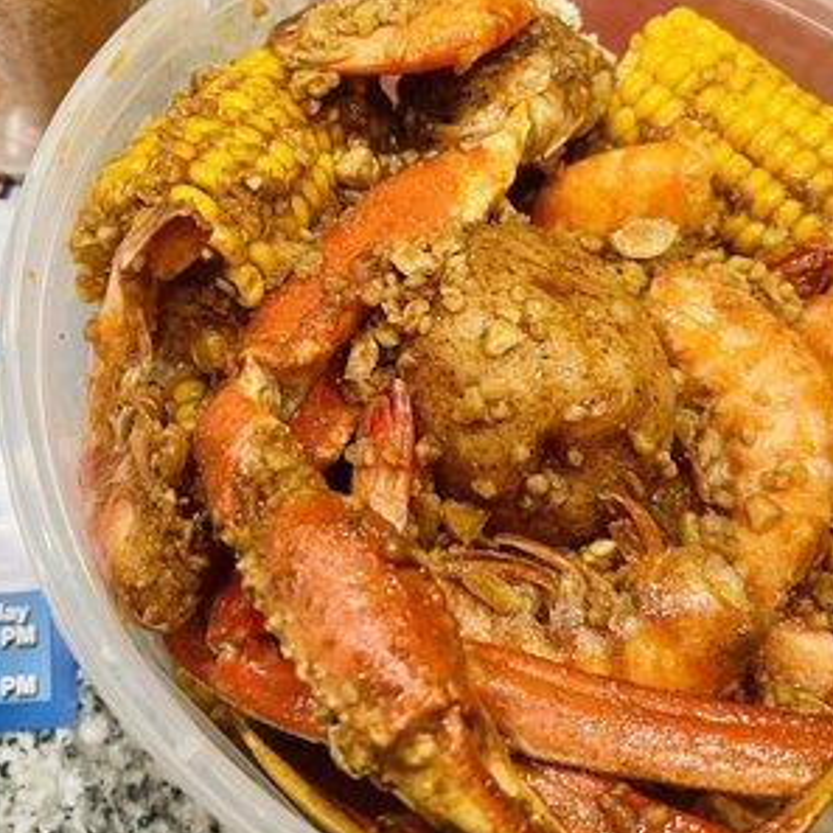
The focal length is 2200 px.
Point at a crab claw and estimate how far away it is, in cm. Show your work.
Location: (408, 23)
Edge pixels: (273, 46), (531, 4)
Apparent size = √((531 − 273)² + (46 − 4)²) = 261 px
Real size ≈ 5.3 cm
Depth = focal length × real size ÷ apparent size = 2200 × 5.3 ÷ 261 = 44.7 cm
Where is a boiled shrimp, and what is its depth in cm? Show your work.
Location: (755, 424)
Edge pixels: (702, 267), (797, 581)
Apparent size = √((797 − 702)² + (581 − 267)²) = 328 px
Real size ≈ 6.4 cm
Depth = focal length × real size ÷ apparent size = 2200 × 6.4 ÷ 328 = 42.9 cm
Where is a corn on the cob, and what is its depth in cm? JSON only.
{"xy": [786, 158], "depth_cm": 46.8}
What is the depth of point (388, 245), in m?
0.43
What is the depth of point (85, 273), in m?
0.44
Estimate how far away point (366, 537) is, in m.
0.38
